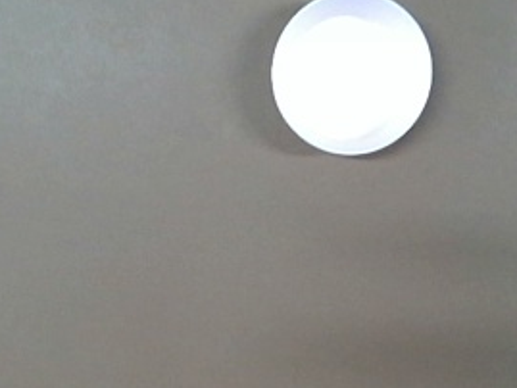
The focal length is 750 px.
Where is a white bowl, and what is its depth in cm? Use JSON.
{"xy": [350, 58], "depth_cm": 59.3}
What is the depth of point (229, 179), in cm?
62.1
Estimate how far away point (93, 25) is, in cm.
59.8
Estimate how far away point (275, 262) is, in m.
0.633
